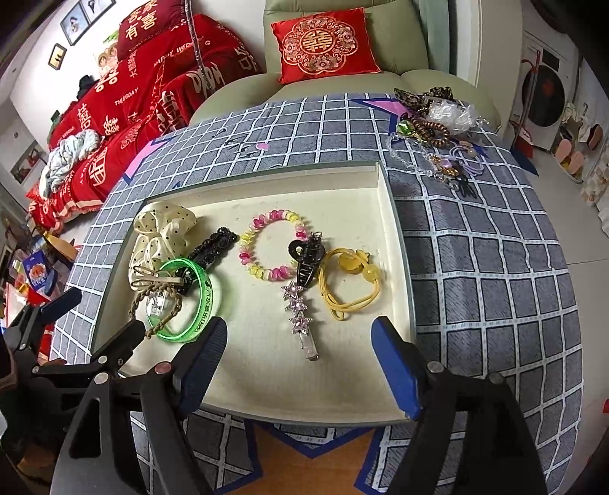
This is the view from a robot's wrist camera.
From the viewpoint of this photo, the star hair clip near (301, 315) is 6.8 inches away.
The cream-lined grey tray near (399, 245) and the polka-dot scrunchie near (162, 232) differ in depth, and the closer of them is the cream-lined grey tray.
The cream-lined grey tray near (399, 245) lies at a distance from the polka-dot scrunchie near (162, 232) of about 8.5 inches.
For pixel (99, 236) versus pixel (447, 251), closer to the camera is pixel (447, 251).
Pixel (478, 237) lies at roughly 6.8 inches from the camera.
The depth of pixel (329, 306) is 6.6 inches.
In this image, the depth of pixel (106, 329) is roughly 7.3 inches.
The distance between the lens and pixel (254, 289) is 7.6 inches.
